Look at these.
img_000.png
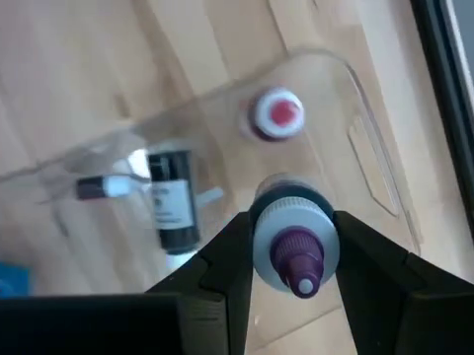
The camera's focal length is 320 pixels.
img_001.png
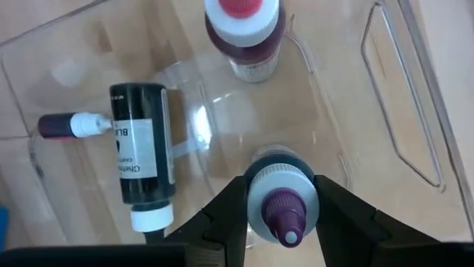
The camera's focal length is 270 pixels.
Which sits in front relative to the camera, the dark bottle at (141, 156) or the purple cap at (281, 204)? The purple cap.
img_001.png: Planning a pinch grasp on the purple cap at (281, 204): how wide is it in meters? About 0.014 m.
